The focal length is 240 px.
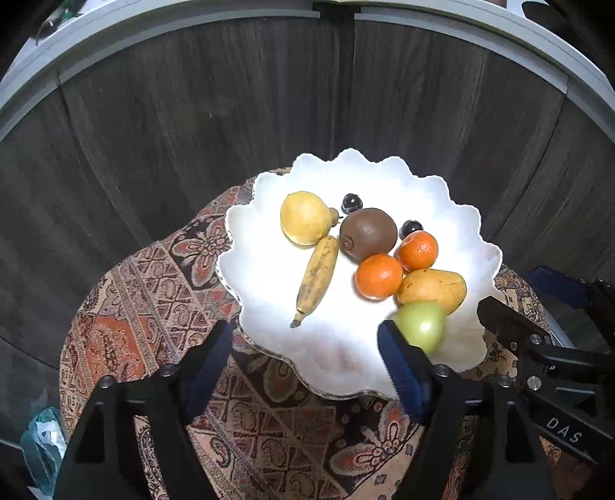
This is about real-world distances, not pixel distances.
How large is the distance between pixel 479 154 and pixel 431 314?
0.878 feet

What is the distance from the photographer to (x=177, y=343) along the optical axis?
0.681ft

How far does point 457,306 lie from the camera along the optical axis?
0.639 feet

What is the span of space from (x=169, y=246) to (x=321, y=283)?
0.21 metres

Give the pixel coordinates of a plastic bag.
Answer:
(42, 450)

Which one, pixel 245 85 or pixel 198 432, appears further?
pixel 245 85

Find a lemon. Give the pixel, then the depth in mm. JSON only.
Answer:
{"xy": [305, 217], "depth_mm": 239}

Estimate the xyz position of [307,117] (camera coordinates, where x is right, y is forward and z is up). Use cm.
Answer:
(0.6, 39.7, 27.6)

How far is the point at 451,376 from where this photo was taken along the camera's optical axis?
0.211 feet

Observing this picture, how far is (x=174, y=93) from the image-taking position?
0.21 meters

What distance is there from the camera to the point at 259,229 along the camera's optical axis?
9.66 inches

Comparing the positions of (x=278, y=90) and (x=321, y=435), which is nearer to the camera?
(x=321, y=435)

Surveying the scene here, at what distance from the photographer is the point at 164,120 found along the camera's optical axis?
9.17 inches

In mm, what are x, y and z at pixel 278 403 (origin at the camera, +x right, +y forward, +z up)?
(-23, 181, -126)

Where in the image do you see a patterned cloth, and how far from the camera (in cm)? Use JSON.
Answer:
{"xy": [153, 307], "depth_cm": 22.9}

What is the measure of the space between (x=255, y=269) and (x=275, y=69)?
317 millimetres

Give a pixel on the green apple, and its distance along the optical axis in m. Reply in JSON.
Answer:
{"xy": [421, 326], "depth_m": 0.161}

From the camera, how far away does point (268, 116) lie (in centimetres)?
34.3

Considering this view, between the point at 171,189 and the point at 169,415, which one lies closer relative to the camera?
the point at 169,415

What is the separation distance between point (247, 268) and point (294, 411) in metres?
0.14

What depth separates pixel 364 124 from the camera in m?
0.39

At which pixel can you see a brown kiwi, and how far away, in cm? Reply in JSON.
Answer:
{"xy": [369, 232], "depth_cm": 22.6}

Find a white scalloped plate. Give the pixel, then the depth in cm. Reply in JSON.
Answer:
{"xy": [346, 159], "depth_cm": 28.2}
